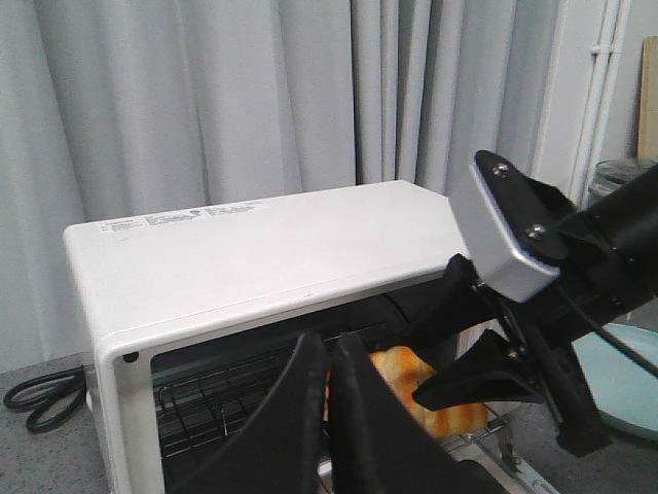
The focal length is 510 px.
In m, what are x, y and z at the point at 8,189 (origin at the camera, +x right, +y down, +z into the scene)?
(-0.322, -0.037, 0.515)

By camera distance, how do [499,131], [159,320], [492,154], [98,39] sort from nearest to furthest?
[492,154] < [159,320] < [98,39] < [499,131]

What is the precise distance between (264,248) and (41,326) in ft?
1.125

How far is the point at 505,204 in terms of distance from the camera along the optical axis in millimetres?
219

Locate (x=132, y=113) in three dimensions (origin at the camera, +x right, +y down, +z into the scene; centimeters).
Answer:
(-21.8, -12.4, 56.2)

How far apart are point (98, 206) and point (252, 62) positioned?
0.250 m

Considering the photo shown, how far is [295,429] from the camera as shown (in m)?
0.074

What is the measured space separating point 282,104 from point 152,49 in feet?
0.542

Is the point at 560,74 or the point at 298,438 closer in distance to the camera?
the point at 298,438

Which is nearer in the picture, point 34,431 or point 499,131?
point 34,431

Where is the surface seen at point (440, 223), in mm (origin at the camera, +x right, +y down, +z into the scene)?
(99, -2, 450)

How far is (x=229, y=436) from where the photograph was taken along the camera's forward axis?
44.8 cm

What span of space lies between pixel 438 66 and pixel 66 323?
60.6 centimetres

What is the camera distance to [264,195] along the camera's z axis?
2.242 ft

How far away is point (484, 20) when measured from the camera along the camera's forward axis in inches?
30.86

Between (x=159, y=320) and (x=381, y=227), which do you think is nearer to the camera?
(x=159, y=320)

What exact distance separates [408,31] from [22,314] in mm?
602

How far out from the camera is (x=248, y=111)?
63.4 cm

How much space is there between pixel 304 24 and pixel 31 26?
31.1cm

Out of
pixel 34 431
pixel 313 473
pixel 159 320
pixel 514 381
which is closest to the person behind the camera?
pixel 313 473

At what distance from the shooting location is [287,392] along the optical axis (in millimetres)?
84

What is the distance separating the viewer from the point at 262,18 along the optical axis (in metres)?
0.601

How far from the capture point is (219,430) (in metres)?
0.454
